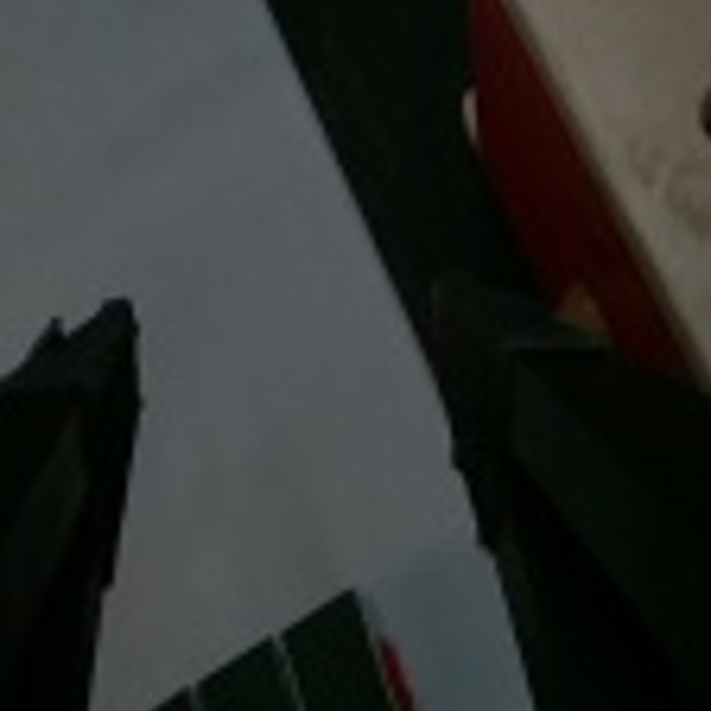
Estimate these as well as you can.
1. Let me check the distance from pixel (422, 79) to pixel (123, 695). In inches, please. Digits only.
6.5
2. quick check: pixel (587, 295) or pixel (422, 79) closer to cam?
pixel (587, 295)
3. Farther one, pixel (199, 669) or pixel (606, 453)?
pixel (199, 669)
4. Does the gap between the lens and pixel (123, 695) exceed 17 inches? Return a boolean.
false
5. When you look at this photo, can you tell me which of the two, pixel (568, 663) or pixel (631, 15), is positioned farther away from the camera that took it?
pixel (631, 15)
